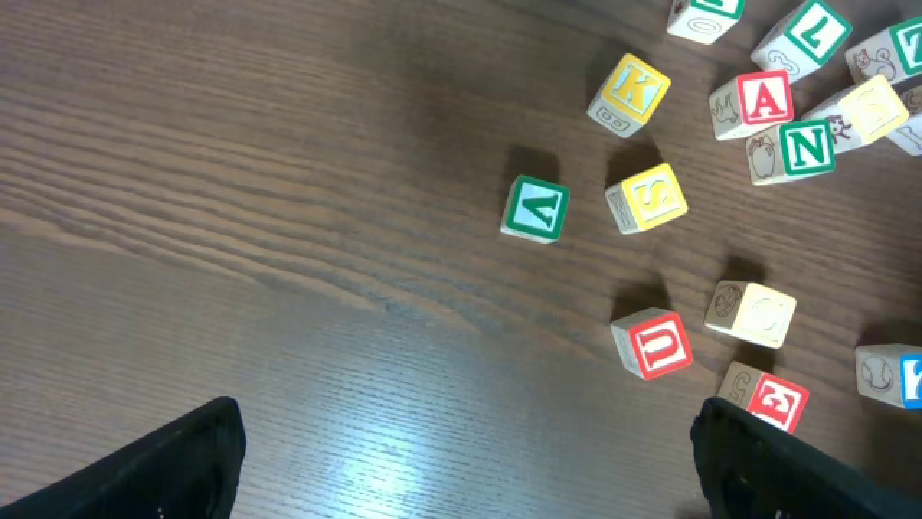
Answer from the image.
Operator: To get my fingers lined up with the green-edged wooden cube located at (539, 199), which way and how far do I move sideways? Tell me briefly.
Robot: Approximately 1.6 inches to the right.
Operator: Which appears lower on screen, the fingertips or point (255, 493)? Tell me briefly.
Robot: Point (255, 493) is lower in the picture.
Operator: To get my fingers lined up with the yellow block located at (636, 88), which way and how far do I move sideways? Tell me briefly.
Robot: Approximately 3.8 inches to the right.
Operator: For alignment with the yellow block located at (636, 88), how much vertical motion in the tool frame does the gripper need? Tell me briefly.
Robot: 1.7 inches up in the tool frame.
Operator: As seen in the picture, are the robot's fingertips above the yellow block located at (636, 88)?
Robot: No.
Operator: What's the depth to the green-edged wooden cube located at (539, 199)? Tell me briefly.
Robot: Roughly 10.1 inches from the viewpoint.
